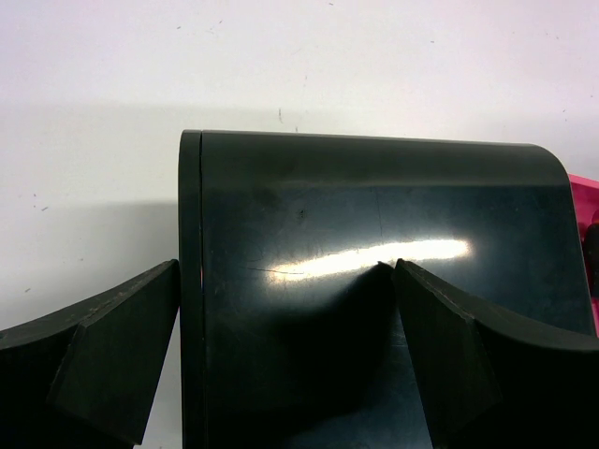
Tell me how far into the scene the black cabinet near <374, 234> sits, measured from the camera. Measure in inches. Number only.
5.6
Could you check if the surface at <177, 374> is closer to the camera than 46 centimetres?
Yes
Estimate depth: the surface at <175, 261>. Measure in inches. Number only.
5.7
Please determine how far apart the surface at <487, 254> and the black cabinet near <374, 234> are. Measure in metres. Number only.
0.052
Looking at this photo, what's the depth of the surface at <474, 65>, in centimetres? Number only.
40.0
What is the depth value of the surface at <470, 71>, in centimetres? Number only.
39.8
